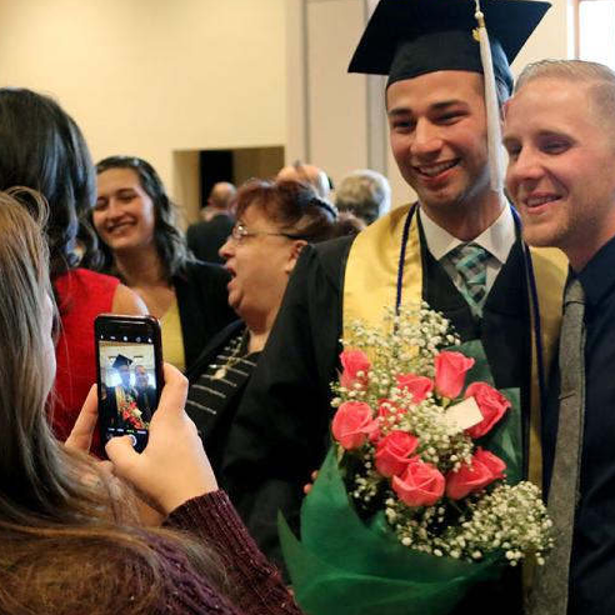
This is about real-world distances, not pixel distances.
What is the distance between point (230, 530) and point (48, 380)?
286 millimetres

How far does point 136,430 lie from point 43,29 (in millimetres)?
11667

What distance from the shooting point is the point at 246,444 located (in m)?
2.11

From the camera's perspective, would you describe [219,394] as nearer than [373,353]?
No

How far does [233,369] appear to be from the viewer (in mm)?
2895

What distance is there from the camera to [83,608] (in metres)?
0.95

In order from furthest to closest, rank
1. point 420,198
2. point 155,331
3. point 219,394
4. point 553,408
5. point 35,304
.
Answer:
point 219,394 > point 420,198 > point 553,408 > point 155,331 > point 35,304

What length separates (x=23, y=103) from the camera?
2.11 m

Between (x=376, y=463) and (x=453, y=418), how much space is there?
0.14 m

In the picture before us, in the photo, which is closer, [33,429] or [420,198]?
[33,429]

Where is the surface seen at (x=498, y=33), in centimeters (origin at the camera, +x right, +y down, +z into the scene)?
(40, -57, 224)

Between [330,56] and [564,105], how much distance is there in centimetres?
644

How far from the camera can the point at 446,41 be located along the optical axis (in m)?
2.16

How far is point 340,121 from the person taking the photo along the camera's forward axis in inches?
317

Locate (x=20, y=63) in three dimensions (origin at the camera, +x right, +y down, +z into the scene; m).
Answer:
(-3.32, -2.83, 12.50)

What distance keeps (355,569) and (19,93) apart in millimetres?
1149

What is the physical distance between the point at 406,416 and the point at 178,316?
2190 millimetres

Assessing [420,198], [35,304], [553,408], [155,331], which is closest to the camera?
[35,304]

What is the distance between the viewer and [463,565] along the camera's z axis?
1653mm

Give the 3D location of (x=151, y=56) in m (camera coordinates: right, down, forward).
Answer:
(-1.70, -2.74, 11.77)

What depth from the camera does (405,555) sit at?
64.7 inches

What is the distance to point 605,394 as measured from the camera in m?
1.70
